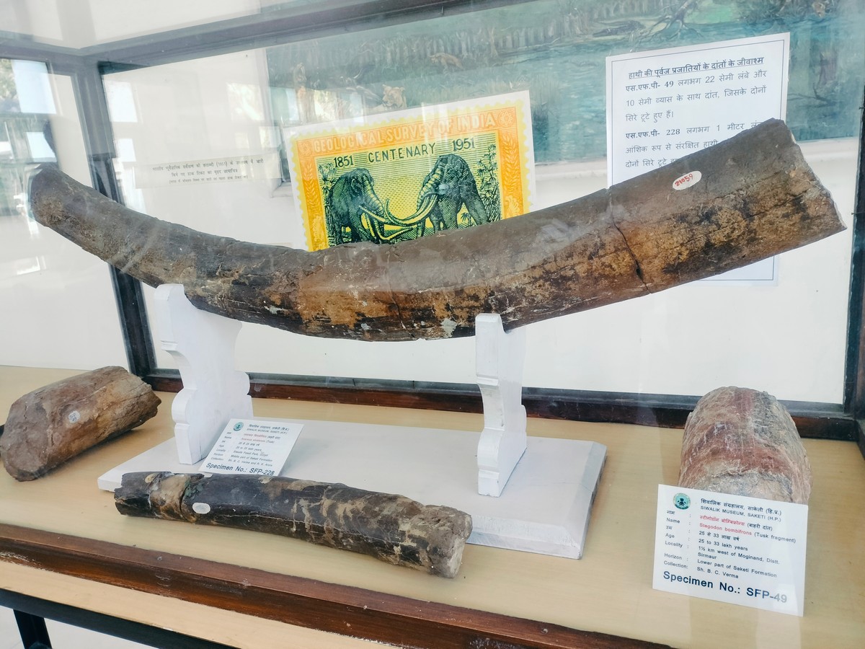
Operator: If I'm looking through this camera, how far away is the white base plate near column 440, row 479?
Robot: Depth: 918 mm.
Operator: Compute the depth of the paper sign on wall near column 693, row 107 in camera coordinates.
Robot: Somewhere near 909 mm.
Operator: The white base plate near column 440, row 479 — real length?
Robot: It comes to about 570 mm.
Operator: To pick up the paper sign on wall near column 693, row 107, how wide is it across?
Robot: Probably around 232 mm.
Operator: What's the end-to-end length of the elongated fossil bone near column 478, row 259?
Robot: Approximately 837 mm.
